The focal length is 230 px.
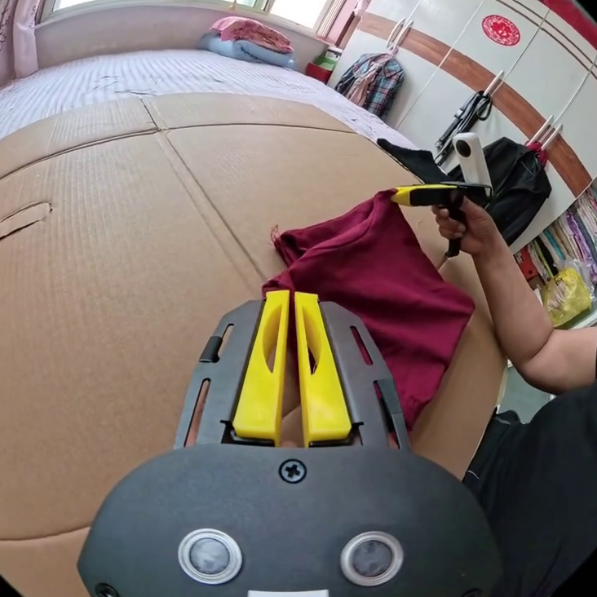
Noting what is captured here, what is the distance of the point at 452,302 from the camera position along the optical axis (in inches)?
14.20

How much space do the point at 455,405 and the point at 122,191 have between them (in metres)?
0.633

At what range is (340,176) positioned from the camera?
0.507m

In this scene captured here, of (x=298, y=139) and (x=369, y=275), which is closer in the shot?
(x=369, y=275)

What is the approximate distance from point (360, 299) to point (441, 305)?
0.161m

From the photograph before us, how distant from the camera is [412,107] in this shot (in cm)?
174.9

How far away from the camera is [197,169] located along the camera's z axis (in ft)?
1.130

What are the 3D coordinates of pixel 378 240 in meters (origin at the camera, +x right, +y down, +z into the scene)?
(0.125, -0.090, 0.339)

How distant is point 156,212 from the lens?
269 millimetres

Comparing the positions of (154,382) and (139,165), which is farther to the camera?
(139,165)

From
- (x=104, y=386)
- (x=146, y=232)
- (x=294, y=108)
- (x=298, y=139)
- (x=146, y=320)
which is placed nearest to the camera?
(x=104, y=386)

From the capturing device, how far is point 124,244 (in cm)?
22.9

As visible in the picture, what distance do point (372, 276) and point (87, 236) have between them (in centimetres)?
38.9

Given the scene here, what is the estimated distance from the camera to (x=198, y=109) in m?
0.480

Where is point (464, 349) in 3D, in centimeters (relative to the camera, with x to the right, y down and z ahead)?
(32.8, 10.1, 38.2)

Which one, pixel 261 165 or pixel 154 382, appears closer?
pixel 154 382

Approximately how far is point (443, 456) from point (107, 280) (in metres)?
0.507

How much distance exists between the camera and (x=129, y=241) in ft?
0.768

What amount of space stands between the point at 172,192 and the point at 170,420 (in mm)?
310

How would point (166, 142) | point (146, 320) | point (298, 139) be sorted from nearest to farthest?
1. point (146, 320)
2. point (166, 142)
3. point (298, 139)

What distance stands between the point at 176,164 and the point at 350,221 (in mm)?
322

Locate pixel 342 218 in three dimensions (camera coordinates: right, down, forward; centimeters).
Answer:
(7.1, -12.8, 35.3)

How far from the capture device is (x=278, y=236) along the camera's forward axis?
0.326 m
